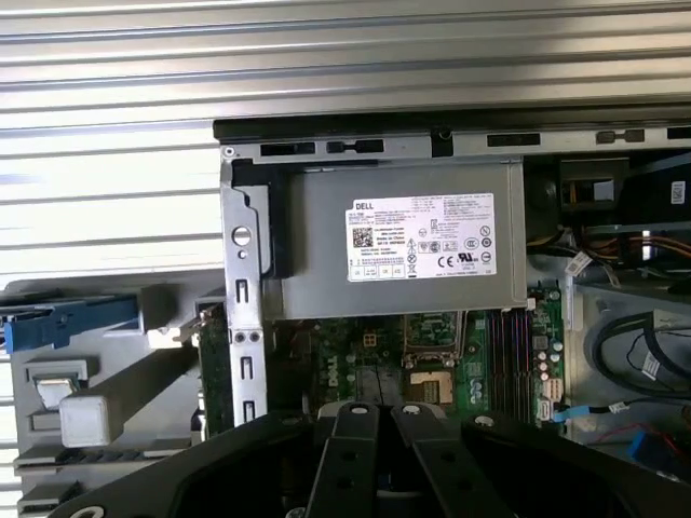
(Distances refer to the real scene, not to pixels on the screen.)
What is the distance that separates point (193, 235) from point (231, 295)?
7.45 inches

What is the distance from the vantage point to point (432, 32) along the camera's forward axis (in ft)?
1.201

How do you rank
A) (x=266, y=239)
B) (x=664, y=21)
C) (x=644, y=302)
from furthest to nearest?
1. (x=664, y=21)
2. (x=644, y=302)
3. (x=266, y=239)

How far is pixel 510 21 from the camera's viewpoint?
365mm

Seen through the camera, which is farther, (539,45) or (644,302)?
(539,45)

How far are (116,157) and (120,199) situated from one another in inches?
1.45

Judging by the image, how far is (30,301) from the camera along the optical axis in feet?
1.165

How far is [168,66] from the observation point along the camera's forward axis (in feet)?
1.204

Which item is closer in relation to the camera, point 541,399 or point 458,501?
point 458,501

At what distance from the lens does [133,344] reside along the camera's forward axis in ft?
1.220

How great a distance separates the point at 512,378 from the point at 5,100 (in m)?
0.502

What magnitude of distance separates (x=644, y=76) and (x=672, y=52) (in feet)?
0.100

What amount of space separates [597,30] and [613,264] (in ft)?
0.668

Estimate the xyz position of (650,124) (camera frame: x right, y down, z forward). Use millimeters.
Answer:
(153, -70, 212)

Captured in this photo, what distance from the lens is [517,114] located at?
0.695 feet

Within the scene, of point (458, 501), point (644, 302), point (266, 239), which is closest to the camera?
point (458, 501)

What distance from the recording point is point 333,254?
0.730ft

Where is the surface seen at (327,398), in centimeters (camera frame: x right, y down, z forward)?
(-1.6, 11.5, 36.4)

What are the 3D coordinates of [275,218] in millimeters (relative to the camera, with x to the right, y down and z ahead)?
(-35, -22, 210)

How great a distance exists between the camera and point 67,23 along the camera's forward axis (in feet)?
1.194

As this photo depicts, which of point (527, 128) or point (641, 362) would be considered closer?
point (527, 128)

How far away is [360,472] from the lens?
0.281 ft

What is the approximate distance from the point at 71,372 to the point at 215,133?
0.283 m
